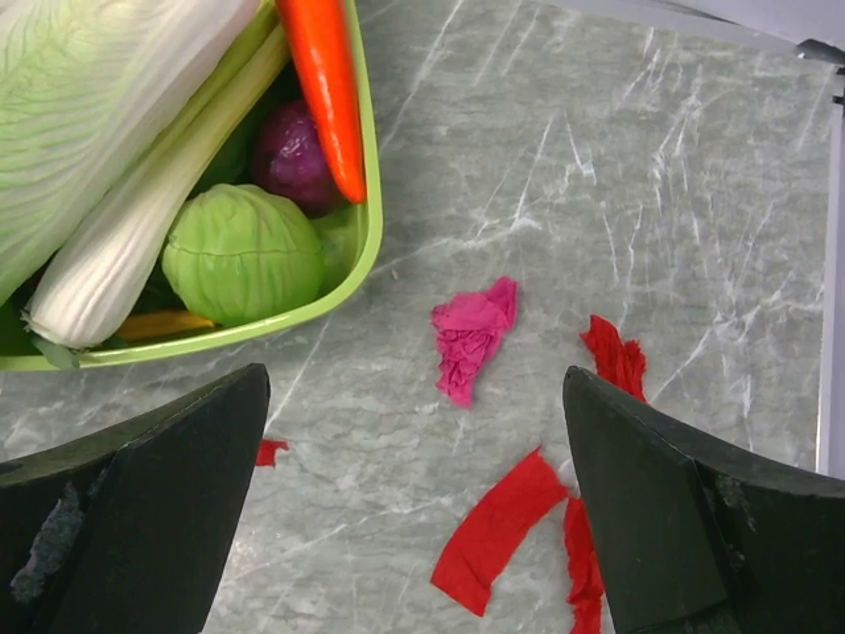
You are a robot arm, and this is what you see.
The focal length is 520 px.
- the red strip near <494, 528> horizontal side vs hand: right
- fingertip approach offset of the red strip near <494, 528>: 3.6 centimeters
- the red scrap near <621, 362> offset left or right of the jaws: 14.3 centimeters right
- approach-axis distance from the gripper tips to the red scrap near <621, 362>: 13.6 centimeters
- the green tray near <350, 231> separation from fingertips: 24.7 centimeters
